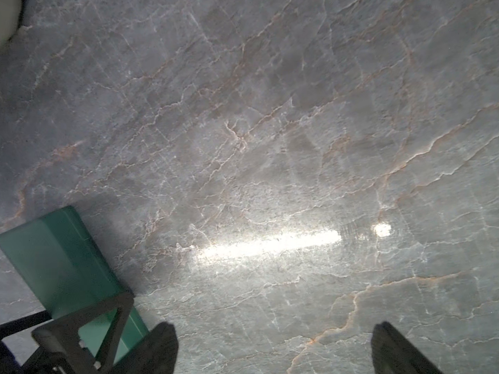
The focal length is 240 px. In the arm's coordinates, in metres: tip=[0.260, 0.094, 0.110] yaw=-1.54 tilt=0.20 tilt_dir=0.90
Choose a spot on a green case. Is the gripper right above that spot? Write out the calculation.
Green case: pixel (51, 250)
Going straight down, the gripper lands at: (291, 230)
Gap right in the image: about -0.210 m
Gap up in the image: about -0.027 m
Image right, in the arm's axes = (cos(yaw), sin(yaw)) = (cos(-1.54), sin(-1.54)) = (0.031, -1.000)
Image up, in the arm's axes = (-sin(yaw), cos(yaw)) = (1.000, 0.031)
Move = gap right * image right + gap up * image up = -0.210 * (0.031, -1.000) + (-0.027) * (1.000, 0.031) = (-0.034, 0.209) m
New position = tip + move = (0.260, 0.094) + (-0.034, 0.209) = (0.226, 0.303) m
Distance to move = sqrt((-0.034)^2 + 0.209^2) = 0.212 m
Lined up (within 0.02 m)? 0.212 >= 0.02, so no
